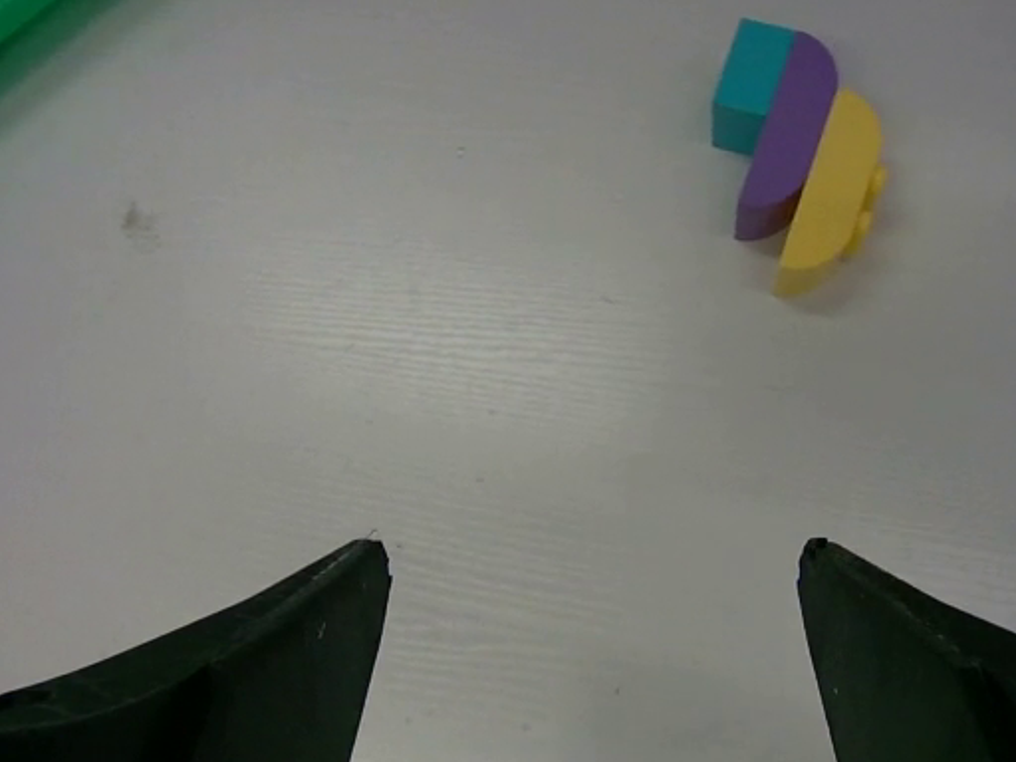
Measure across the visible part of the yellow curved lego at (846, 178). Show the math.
True size ≈ 5.9 cm
Endpoints: (810, 284), (870, 108)
Apparent size = √((870 - 810)² + (284 - 108)²) = 186 px
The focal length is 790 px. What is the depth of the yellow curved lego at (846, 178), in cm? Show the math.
Distance from the camera = focal length × true size / apparent size = 790 × 5.9 / 186 = 25.1 cm
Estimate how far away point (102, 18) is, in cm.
33.5
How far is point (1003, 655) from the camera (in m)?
0.09
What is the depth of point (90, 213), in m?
0.33
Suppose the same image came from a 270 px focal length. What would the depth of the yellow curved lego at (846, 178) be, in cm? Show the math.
Distance from the camera = focal length × true size / apparent size = 270 × 5.9 / 186 = 8.6 cm
